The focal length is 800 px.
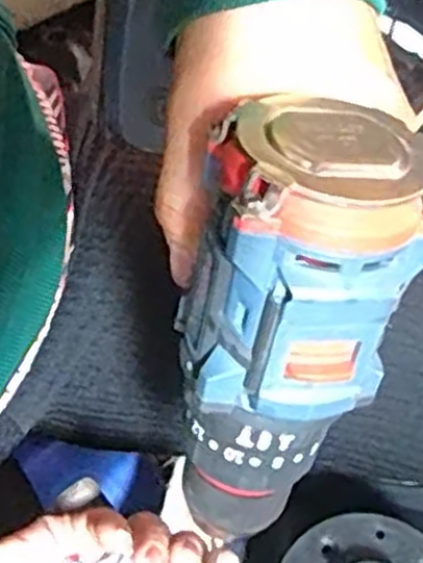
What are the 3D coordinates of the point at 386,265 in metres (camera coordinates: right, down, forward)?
(0.043, -0.004, 0.199)

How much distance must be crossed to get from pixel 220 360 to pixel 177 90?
81 millimetres

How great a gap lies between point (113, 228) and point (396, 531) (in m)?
0.224

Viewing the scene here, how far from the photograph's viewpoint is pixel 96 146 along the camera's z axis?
455 mm

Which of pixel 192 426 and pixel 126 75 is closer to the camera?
pixel 192 426

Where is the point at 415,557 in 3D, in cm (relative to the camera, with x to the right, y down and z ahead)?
(10.6, 14.3, 40.6)

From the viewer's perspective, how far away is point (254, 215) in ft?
0.616

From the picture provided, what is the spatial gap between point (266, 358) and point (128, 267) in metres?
0.246

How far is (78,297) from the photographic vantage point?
43.8cm

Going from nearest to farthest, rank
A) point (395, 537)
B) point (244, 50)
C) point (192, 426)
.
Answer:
point (244, 50) → point (192, 426) → point (395, 537)

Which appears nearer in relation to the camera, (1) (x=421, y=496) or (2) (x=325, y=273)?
(2) (x=325, y=273)

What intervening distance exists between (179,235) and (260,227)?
65 mm

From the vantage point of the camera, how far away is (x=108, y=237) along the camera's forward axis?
44.5 cm

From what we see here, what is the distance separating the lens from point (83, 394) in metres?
0.455

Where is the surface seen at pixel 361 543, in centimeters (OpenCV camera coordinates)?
(7.8, 13.8, 41.0)

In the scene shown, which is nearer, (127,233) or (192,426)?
(192,426)

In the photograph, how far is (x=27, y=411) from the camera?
431 millimetres

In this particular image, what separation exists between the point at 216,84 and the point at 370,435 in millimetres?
274

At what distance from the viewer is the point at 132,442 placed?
1.565ft

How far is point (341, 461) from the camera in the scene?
0.454m

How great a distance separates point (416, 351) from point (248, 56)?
0.241 m

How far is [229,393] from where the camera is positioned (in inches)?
8.80

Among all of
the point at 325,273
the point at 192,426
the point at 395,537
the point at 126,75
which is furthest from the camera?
the point at 395,537
